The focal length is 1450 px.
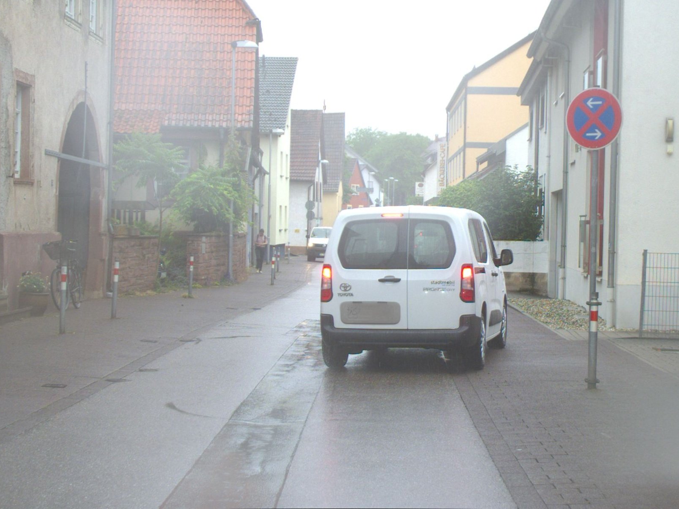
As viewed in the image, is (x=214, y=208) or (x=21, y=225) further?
(x=214, y=208)

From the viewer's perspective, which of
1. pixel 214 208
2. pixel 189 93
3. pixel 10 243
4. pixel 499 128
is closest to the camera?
pixel 10 243

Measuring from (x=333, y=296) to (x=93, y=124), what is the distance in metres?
14.4

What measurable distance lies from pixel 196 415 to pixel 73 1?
14.7 m

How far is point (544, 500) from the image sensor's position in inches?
335

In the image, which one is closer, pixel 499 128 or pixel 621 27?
pixel 621 27

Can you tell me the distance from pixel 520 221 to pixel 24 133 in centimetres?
2022

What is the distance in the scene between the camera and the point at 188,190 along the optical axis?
3963cm

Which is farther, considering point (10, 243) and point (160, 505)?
point (10, 243)

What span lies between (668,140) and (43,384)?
12.7 metres

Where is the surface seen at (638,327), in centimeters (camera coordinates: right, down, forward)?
(472, 115, 2299)

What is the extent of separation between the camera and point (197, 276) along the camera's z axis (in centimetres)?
3631

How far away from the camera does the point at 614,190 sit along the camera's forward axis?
2622cm

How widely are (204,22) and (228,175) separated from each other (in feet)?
34.6

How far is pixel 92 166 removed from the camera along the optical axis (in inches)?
1143

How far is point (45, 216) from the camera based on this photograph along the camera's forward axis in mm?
23190

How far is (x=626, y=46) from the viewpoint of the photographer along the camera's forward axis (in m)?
24.9

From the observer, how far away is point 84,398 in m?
12.8

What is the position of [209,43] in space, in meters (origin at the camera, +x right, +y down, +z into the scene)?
(-3.71, -5.99, 41.48)

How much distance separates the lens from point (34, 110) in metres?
23.2

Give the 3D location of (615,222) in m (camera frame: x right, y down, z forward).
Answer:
(4.79, -0.55, 25.23)

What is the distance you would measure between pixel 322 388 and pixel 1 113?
8.39 m

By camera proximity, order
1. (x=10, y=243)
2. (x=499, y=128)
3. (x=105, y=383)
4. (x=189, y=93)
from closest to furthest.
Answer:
(x=105, y=383), (x=10, y=243), (x=189, y=93), (x=499, y=128)
